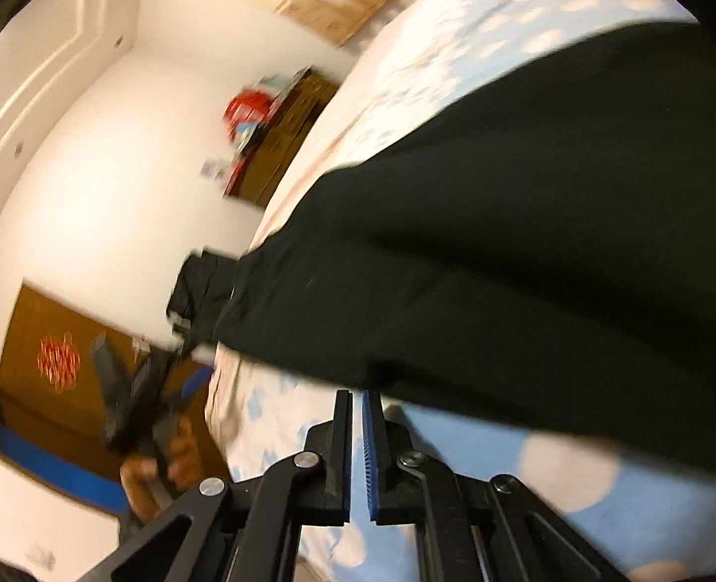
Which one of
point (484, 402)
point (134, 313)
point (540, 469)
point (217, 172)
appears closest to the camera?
point (540, 469)

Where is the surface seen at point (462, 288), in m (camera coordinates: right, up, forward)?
(0.037, 0.001, 0.105)

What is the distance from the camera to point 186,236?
1858mm

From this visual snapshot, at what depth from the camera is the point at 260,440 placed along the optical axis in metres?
0.191

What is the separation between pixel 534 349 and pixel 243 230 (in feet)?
7.322

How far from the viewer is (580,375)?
60 mm

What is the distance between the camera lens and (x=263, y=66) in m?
1.991

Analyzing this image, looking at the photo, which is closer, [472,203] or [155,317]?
[472,203]

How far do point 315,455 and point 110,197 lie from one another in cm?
242.6

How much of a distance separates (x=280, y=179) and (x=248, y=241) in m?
0.550

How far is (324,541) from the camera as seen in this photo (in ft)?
0.376

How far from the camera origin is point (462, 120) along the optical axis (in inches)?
5.02

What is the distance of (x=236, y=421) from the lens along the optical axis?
0.246 m

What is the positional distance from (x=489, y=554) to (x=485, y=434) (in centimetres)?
3.8

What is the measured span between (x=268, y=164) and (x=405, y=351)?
73.00 inches

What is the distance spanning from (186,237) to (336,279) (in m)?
2.081

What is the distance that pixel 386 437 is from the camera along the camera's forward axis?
86 millimetres

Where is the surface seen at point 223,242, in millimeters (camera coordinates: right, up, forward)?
(-945, 358, 1989)

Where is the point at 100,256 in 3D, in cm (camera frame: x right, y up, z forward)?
(-173.6, 28.6, 151.5)

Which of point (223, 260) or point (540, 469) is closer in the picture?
point (540, 469)

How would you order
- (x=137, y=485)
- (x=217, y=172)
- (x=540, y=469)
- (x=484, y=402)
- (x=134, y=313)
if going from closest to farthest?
(x=540, y=469), (x=484, y=402), (x=137, y=485), (x=134, y=313), (x=217, y=172)

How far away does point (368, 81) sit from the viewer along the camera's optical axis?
455mm

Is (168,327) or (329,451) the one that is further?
(168,327)
